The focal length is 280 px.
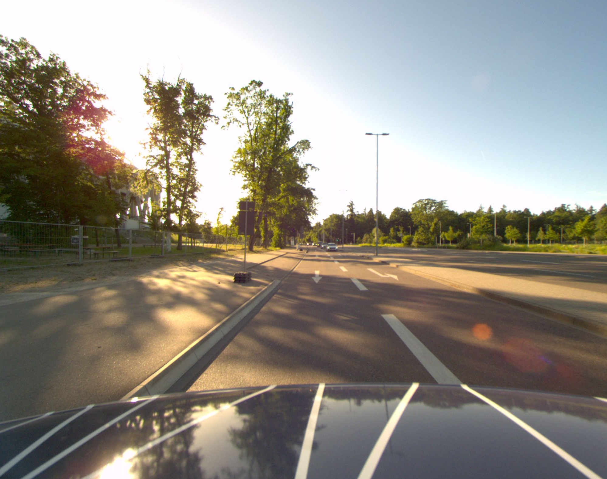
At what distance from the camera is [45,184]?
26.2 m

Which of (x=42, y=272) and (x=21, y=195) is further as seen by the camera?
(x=21, y=195)

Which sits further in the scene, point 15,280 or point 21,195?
point 21,195

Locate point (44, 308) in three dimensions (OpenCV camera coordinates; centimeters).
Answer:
(-574, 156, 658)

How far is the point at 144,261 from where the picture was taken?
18730 mm

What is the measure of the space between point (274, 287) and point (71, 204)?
993 inches

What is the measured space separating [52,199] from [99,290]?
23.4 m

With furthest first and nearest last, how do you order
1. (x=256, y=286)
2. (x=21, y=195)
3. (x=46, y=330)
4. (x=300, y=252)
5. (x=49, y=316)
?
(x=300, y=252)
(x=21, y=195)
(x=256, y=286)
(x=49, y=316)
(x=46, y=330)

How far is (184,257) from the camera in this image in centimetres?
2320

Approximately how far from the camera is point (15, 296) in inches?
313

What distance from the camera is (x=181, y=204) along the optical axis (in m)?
36.0

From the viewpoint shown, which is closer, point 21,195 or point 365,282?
point 365,282

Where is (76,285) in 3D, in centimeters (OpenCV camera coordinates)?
(-750, 155, 974)

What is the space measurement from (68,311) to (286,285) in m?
6.69

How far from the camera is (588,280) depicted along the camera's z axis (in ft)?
31.8

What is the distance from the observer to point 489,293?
24.0 ft

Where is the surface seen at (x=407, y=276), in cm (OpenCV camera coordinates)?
(474, 167, 1222)

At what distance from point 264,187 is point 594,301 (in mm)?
30883

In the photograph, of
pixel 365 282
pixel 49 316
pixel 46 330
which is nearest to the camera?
pixel 46 330

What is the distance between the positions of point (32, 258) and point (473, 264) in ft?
92.0

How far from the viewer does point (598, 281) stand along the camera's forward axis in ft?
30.4

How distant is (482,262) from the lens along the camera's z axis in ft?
60.5

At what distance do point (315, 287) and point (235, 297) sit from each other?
3.36 meters
